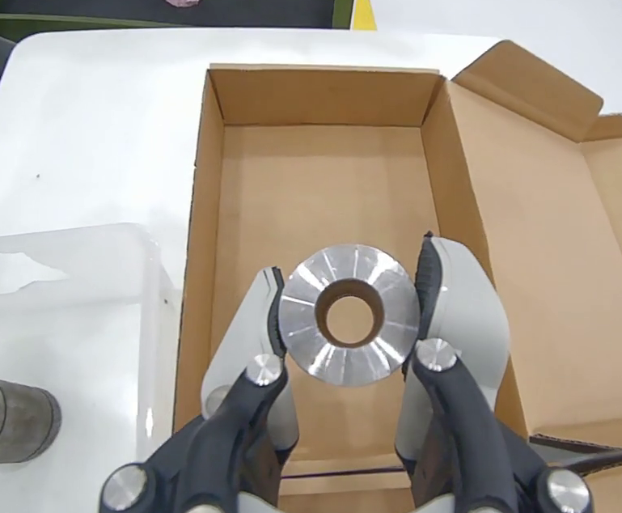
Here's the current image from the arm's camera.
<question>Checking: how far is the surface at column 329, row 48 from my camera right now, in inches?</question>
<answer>18.0 inches.</answer>
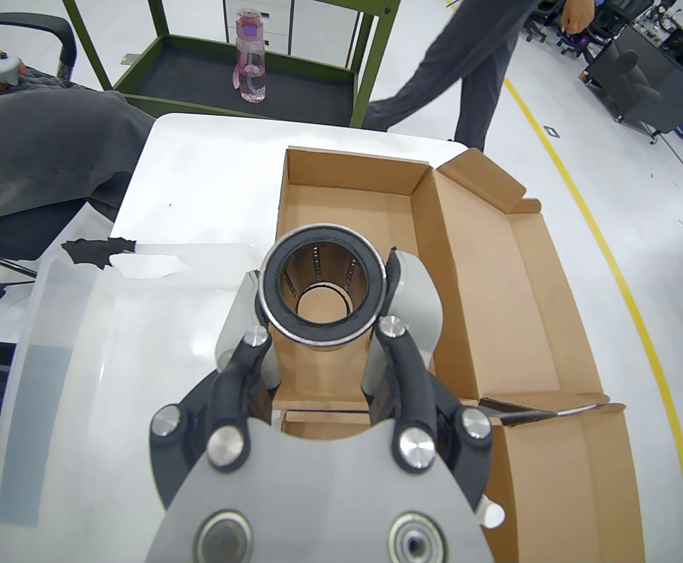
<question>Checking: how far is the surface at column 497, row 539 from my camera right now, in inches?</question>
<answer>8.6 inches.</answer>
